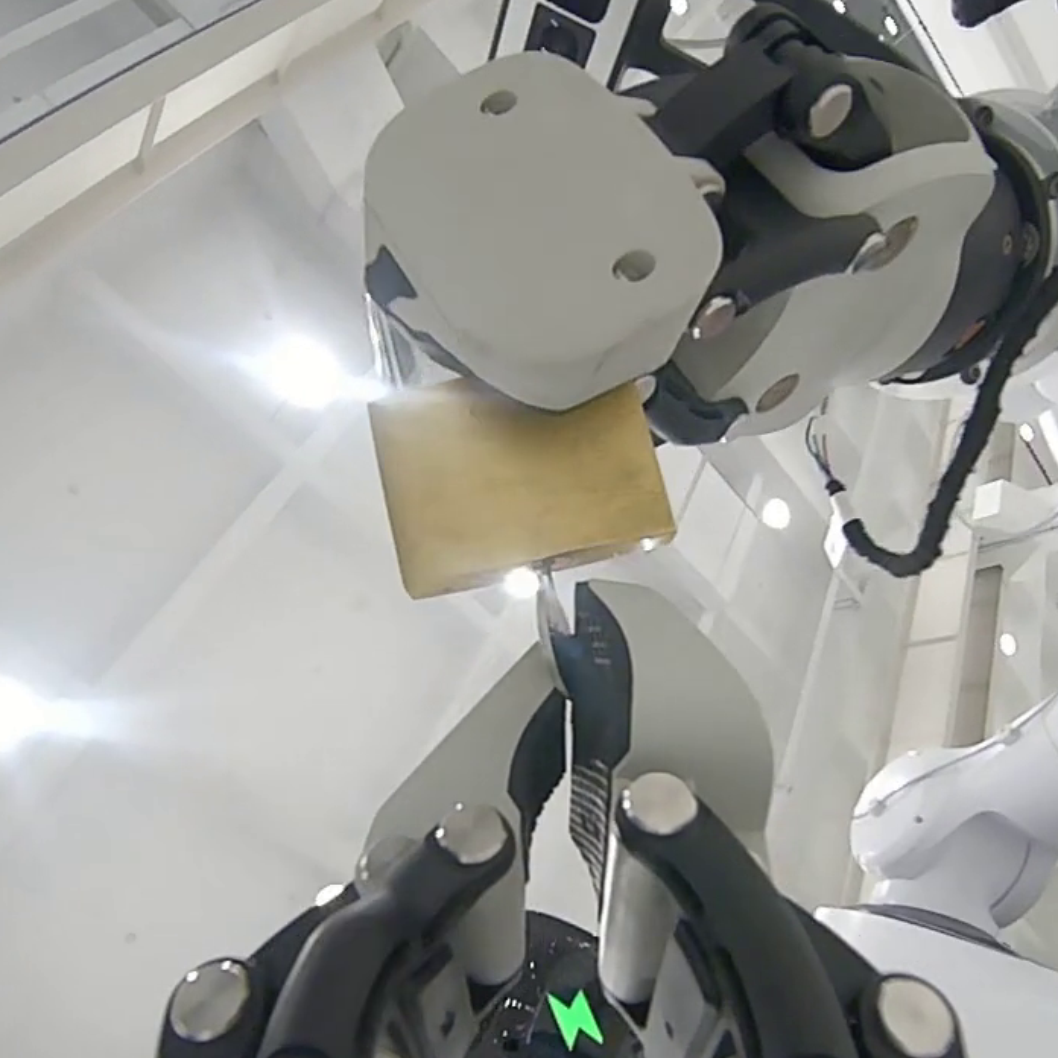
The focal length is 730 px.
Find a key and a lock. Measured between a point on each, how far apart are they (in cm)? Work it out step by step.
Key: pixel (557, 624), depth ≈ 13.9 cm
Lock: pixel (519, 503), depth ≈ 13.3 cm
Difference across the image ≈ 2.3 cm
Depth difference = 13.9 - 13.3 = 0.6 cm
Distance = sqrt(difference across the image^2 + depth difference^2) = sqrt(2.3^2 + 0.6^2) = 2.4 cm
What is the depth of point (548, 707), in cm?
13.0
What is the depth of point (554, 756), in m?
0.132
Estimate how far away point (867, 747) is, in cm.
524.1
